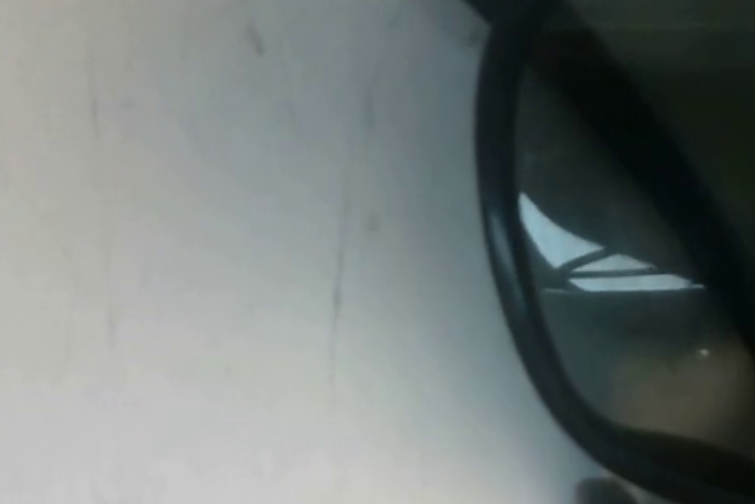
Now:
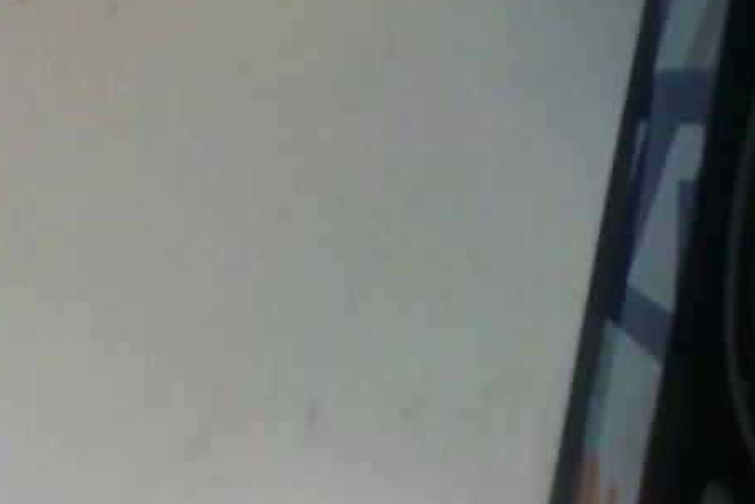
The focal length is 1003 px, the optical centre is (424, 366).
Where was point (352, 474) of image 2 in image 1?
out of view
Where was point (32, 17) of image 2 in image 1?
out of view
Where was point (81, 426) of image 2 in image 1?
out of view
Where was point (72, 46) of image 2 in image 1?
out of view
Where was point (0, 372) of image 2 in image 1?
out of view
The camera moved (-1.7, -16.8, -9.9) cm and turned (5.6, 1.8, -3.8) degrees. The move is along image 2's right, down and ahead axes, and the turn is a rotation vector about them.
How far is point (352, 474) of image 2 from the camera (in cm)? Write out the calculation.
In image 1: out of view, so can't triangulate
Depth: about 18.0 cm
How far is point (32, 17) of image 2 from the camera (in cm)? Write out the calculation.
In image 1: out of view, so can't triangulate
Depth: about 15.9 cm
